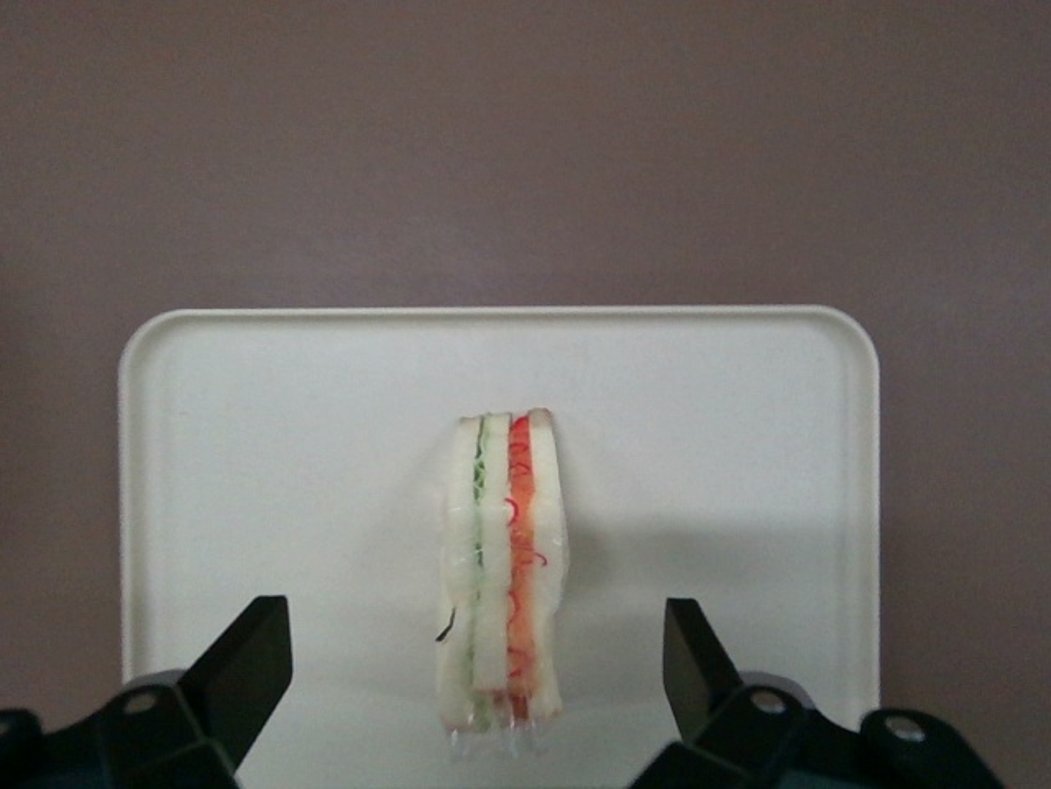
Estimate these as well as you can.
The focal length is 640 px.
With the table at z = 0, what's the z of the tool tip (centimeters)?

About 16 centimetres

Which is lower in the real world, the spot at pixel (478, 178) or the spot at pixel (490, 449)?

The spot at pixel (478, 178)

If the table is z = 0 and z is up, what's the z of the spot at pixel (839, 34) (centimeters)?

About 0 centimetres

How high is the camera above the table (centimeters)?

About 33 centimetres

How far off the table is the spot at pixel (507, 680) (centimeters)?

About 9 centimetres

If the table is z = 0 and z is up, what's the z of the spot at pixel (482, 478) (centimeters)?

About 7 centimetres

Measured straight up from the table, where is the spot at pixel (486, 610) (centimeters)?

About 9 centimetres

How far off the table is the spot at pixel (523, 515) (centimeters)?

About 9 centimetres

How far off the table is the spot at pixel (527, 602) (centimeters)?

About 9 centimetres

